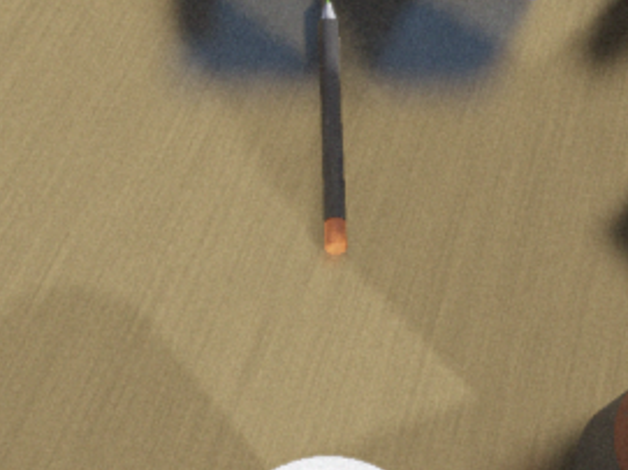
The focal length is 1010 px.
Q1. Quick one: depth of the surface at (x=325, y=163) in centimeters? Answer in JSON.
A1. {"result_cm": 44.6}

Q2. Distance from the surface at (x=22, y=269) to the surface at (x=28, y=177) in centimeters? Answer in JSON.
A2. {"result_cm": 4.2}

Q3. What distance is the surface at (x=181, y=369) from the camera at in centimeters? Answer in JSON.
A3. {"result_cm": 40.8}

